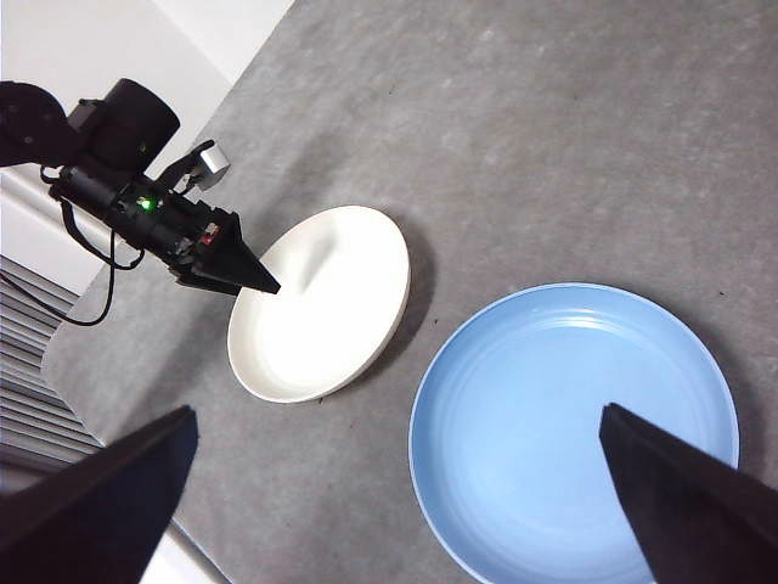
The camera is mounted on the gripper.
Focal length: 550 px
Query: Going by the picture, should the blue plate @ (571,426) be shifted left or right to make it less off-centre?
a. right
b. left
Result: b.
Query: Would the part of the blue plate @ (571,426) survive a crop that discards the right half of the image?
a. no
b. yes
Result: a.
